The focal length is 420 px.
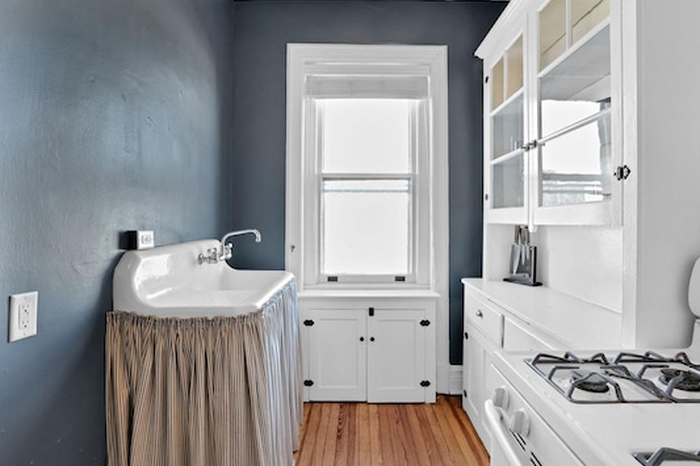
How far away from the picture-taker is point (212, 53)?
8.35 feet

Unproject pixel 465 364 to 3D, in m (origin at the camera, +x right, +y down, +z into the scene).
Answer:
(0.72, 0.81, 2.61)

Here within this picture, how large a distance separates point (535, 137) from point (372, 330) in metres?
1.50

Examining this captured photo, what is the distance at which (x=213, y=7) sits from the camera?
255 centimetres

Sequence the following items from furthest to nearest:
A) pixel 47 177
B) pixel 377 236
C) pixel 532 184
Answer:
pixel 377 236, pixel 532 184, pixel 47 177

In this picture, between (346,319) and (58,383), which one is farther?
(346,319)

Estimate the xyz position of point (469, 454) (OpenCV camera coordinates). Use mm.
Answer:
(609, 1126, 2142)

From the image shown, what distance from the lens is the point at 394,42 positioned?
115 inches

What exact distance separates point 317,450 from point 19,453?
1391 millimetres

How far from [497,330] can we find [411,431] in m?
0.81

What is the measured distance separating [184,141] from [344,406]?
1830mm

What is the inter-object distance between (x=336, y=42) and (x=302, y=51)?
0.80 ft

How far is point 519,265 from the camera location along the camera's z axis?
255 centimetres

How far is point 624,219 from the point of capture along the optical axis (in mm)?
1298

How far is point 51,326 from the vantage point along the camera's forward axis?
1.25m

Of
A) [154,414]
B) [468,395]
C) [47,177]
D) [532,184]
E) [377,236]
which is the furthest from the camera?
[377,236]

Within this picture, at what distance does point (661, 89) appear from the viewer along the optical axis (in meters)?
1.22

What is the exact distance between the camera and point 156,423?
4.82ft

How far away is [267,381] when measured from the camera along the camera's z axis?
1523 millimetres

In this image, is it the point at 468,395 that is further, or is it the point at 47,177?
the point at 468,395

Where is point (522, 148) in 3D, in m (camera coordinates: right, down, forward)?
(0.88, -0.43, 2.12)

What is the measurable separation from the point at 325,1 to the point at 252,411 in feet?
8.70

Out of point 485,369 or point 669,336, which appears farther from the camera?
point 485,369
